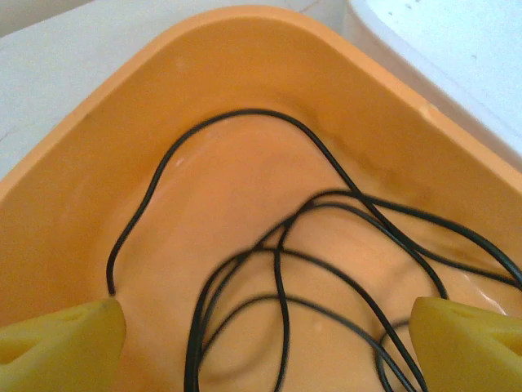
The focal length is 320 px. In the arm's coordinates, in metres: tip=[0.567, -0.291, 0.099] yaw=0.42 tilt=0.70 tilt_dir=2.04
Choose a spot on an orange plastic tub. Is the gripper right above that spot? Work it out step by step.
Orange plastic tub: at (69, 198)
Where the gripper would land: (272, 300)
Error right in the picture ≈ -0.081 m
Error up in the picture ≈ 0.044 m
Picture right, in the arm's axes = (cos(yaw), sin(yaw)) = (cos(0.42), sin(0.42)) = (0.913, 0.408)
Picture up, in the arm's axes = (-sin(yaw), cos(yaw)) = (-0.408, 0.913)
Move = error right × picture right + error up × picture up = -0.081 × (0.913, 0.408) + 0.044 × (-0.408, 0.913) = (-0.092, 0.007) m
Goal = tip + move = (0.567, -0.291) + (-0.092, 0.007) = (0.475, -0.284) m
Length of the move = √((-0.092)² + 0.007²) = 0.092 m
Lined up (within 0.02 m)? 0.092 ≥ 0.02, so no
